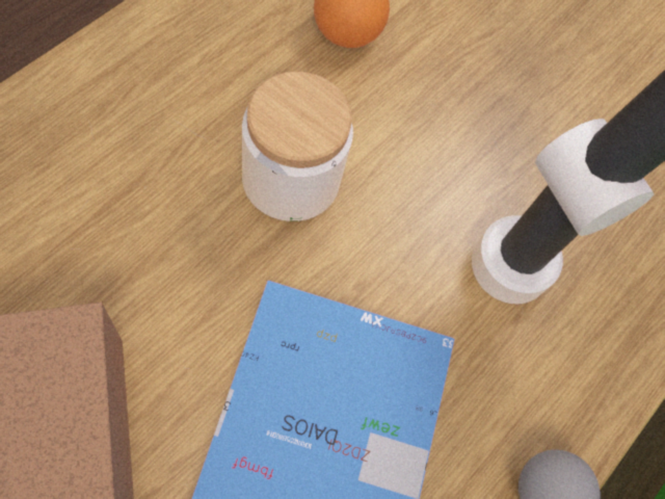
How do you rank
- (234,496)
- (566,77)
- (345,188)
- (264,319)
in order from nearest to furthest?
1. (234,496)
2. (264,319)
3. (345,188)
4. (566,77)

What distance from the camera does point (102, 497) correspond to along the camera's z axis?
0.425 metres

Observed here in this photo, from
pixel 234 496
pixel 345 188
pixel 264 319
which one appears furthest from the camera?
pixel 345 188

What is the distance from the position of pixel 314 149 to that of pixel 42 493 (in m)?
0.286

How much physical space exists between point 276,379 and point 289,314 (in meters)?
0.053

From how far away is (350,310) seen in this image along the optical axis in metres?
0.579

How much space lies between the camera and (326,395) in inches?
21.64

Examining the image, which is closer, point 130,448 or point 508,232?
point 130,448

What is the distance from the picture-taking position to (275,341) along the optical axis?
1.842ft

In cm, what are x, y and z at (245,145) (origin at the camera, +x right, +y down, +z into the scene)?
(-6.6, -7.9, 54.5)

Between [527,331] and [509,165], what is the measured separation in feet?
0.518

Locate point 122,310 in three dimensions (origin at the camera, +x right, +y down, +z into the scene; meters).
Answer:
(-0.165, 0.048, 0.566)

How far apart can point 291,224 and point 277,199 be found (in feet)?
0.144

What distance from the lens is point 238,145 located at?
637 millimetres

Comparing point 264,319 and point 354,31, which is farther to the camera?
point 354,31

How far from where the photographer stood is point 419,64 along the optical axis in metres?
0.696

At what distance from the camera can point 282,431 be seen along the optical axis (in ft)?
1.755

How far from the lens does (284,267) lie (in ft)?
1.958

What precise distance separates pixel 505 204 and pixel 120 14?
0.399 m

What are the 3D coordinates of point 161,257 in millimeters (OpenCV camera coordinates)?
(-139, 6, 588)

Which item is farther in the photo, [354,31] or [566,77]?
[566,77]

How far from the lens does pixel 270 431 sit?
21.02 inches

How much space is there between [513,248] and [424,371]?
0.119m
